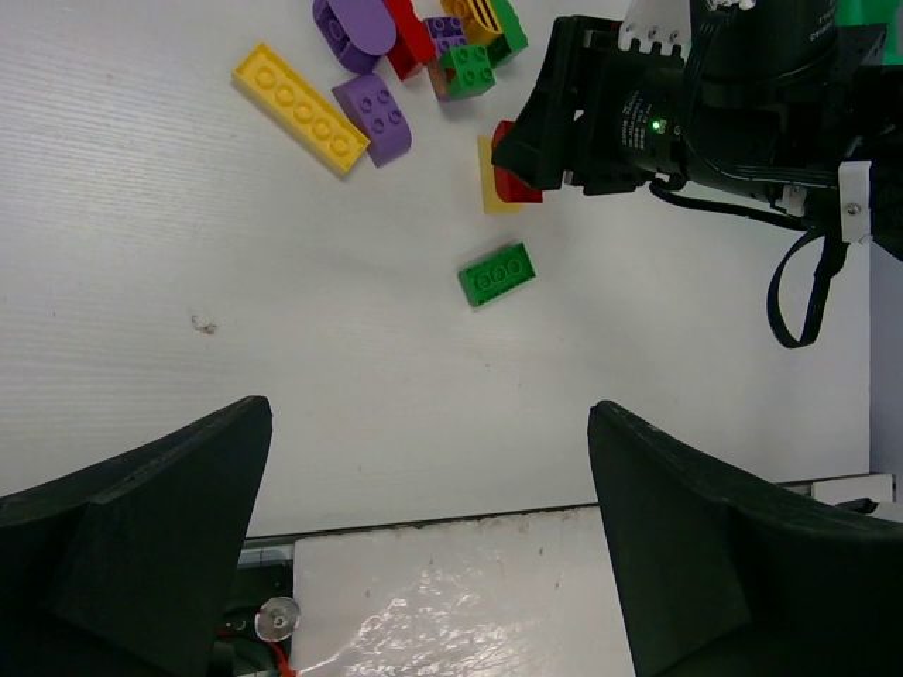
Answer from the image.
(1) How deep is the long yellow brick near <299, 107> relative to the fingertips, in the gripper's pointing direction?
A. 58.5 centimetres B. 13.6 centimetres C. 28.2 centimetres D. 121.3 centimetres
Solution: C
(2) Is the green brick near <497, 272> further left than the gripper is?
A. Yes B. No
Solution: B
(3) how far in front of the tool tip is the green brick near <497, 272>, along the approach
A. 45.7 centimetres B. 24.7 centimetres
Solution: B
(4) Need the left-right offset of the long yellow brick near <299, 107> wrt the fingertips.
A. right by 9.6 centimetres B. left by 9.6 centimetres
Solution: B
